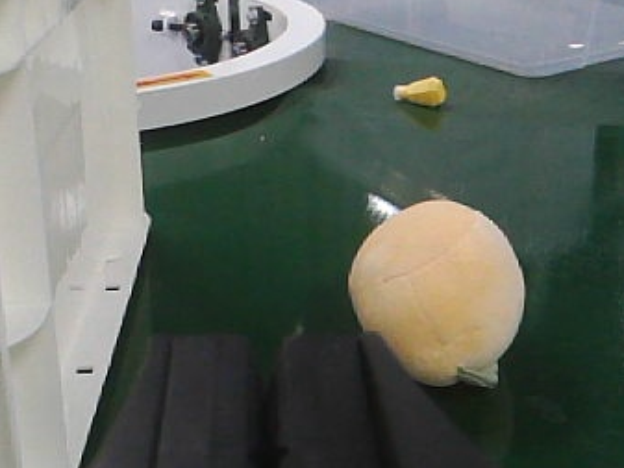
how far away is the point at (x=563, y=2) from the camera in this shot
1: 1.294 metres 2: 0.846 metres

2

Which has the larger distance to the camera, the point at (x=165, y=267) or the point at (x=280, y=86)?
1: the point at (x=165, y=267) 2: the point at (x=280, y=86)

2

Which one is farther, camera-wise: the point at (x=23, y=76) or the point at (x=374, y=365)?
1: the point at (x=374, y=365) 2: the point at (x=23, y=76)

2

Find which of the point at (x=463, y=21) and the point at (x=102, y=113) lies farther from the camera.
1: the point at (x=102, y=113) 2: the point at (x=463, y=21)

2

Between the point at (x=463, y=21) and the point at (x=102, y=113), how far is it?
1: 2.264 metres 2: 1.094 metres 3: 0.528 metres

3

